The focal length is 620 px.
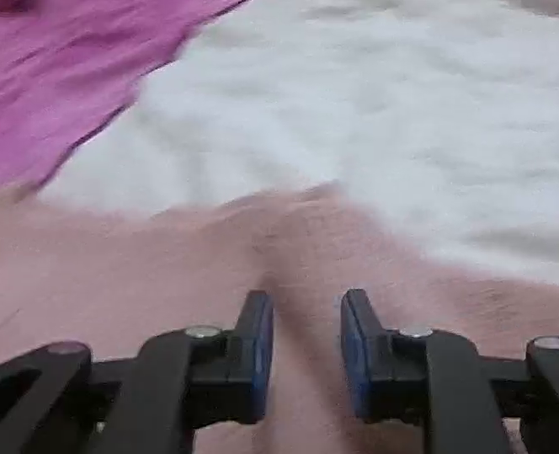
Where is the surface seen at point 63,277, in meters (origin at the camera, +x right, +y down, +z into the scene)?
(-0.099, 0.025, 0.278)

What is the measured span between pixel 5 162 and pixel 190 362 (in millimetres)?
348

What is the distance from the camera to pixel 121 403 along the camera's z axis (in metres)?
0.076

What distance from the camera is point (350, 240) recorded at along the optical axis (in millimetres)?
236

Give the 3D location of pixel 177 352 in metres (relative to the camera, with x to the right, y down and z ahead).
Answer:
(-0.015, 0.019, 0.092)

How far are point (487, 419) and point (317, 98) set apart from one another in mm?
293

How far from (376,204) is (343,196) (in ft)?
0.049

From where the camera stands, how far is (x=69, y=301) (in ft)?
0.863

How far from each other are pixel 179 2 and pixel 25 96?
177mm

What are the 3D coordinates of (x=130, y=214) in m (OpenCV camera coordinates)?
(-0.073, -0.005, 0.305)

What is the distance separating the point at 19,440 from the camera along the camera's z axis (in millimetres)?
65

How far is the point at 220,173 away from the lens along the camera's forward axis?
0.311m

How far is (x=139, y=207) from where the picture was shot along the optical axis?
1.015 ft

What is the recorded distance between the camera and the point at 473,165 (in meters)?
0.274

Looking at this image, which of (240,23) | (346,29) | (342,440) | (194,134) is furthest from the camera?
(240,23)

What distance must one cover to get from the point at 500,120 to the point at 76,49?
38.5cm

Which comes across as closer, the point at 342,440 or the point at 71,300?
the point at 342,440

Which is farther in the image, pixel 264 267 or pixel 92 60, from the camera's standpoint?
pixel 92 60

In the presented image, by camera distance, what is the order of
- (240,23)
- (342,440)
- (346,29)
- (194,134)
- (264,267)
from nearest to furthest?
1. (342,440)
2. (264,267)
3. (194,134)
4. (346,29)
5. (240,23)

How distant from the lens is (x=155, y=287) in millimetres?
254

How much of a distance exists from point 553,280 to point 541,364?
0.469 ft

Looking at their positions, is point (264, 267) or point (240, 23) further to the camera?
point (240, 23)

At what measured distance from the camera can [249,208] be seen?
0.273 m
